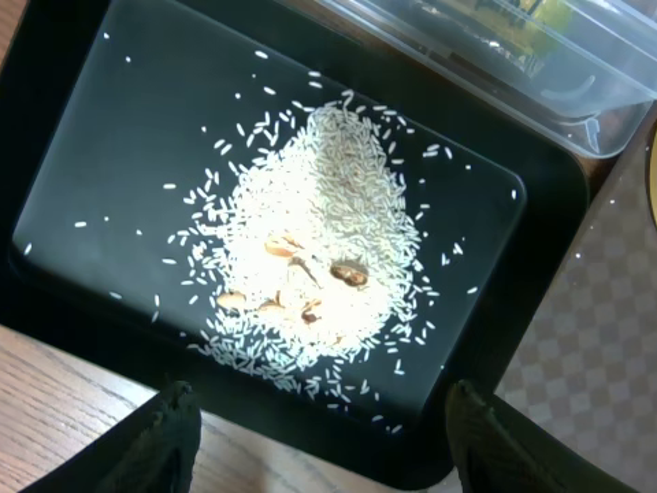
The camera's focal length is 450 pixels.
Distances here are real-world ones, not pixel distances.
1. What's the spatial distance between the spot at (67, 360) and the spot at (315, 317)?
~5.6 inches
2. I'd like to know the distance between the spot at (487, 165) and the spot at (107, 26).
About 8.5 inches, straight-line.
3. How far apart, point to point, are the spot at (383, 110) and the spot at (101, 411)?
approx 9.1 inches
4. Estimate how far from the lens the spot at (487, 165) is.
9.9 inches from the camera.
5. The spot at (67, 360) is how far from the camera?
About 9.7 inches from the camera.
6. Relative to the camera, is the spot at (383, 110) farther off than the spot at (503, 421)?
Yes
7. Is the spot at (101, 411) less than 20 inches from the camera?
Yes
